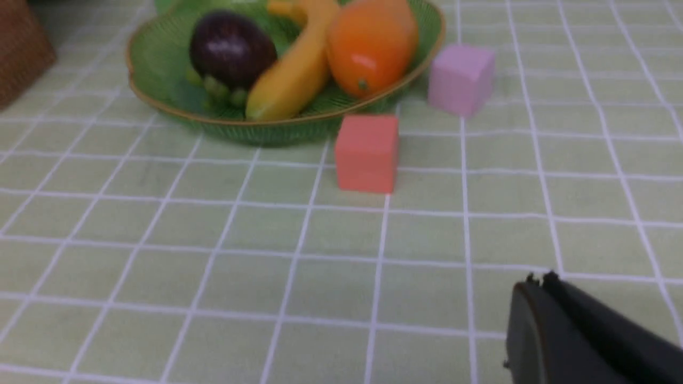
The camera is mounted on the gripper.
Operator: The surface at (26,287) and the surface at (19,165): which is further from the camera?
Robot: The surface at (19,165)
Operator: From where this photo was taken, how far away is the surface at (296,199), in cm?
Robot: 30.4 cm
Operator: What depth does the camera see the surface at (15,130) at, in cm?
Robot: 37.9 cm
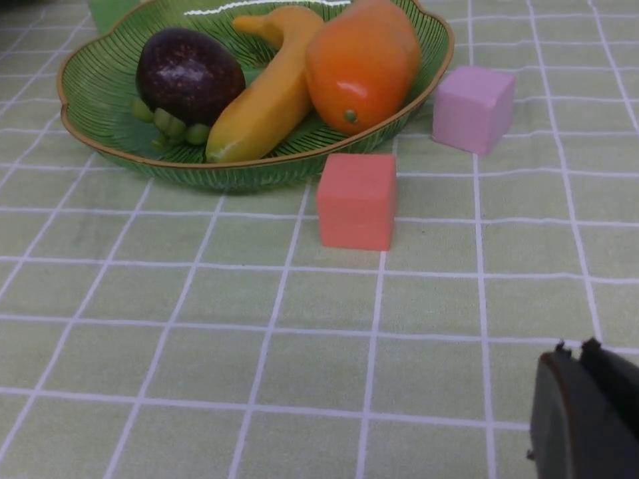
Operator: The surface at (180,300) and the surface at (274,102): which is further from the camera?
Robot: The surface at (274,102)
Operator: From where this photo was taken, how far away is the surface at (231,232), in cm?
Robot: 32.3 cm
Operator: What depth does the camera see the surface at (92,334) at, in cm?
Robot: 28.0 cm
